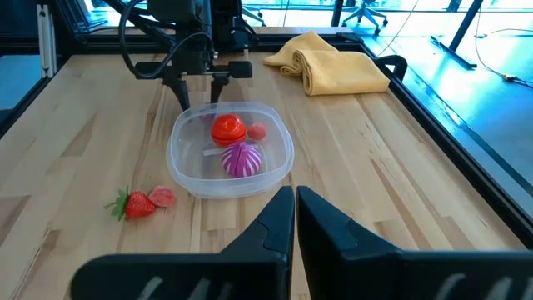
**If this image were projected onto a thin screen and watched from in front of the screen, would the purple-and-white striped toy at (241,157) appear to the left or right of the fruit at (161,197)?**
Right

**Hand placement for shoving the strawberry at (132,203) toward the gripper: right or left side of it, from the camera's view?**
Left

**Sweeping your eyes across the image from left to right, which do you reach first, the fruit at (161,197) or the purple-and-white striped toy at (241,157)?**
The fruit

